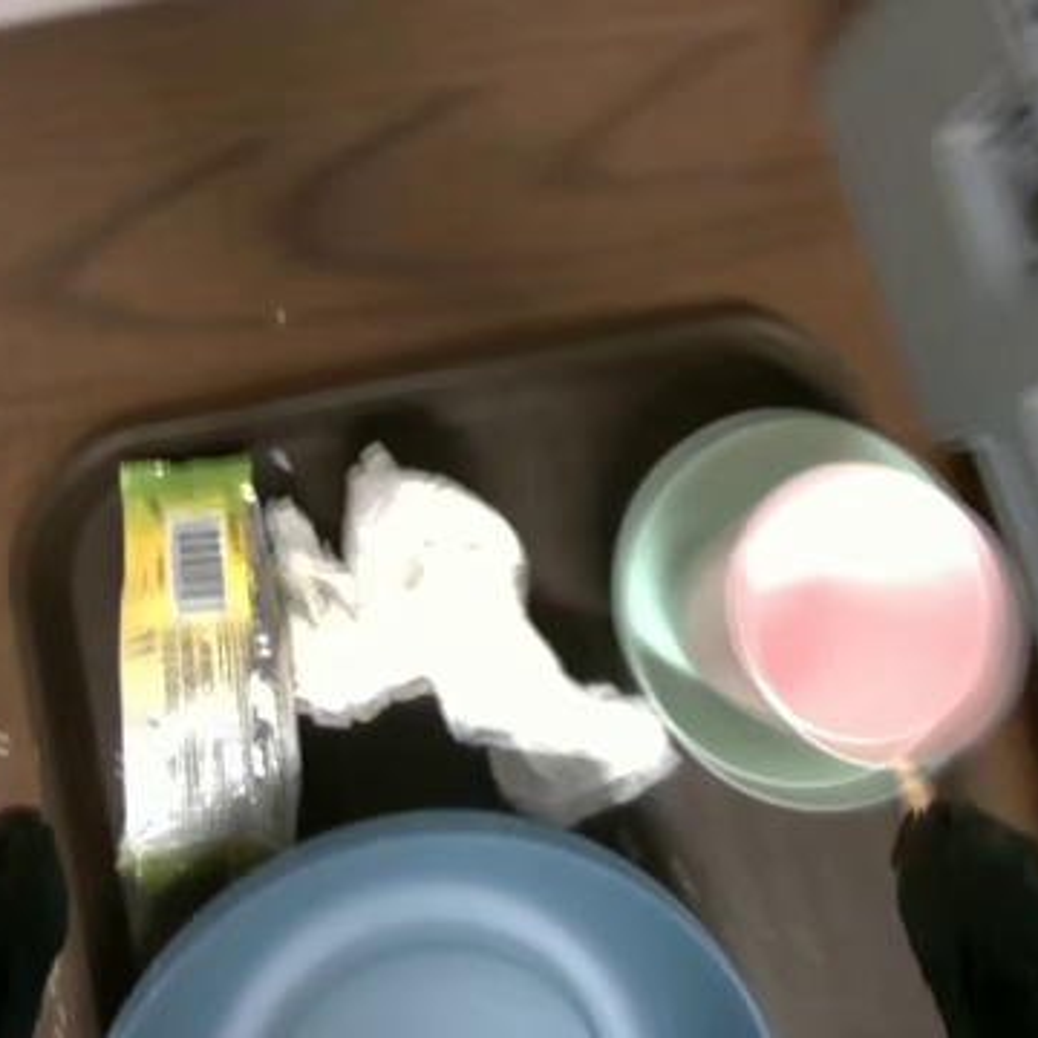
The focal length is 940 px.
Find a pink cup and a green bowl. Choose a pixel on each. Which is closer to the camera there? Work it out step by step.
Pink cup: pixel (877, 635), depth ≈ 25.0 cm
Green bowl: pixel (704, 488), depth ≈ 29.7 cm
Comparison: 25.0 < 29.7
Closer to the camera: pink cup
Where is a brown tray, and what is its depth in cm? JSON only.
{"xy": [549, 422], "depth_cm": 34.3}
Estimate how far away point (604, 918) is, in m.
0.302
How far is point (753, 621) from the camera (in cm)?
24.6
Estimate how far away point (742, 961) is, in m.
0.319
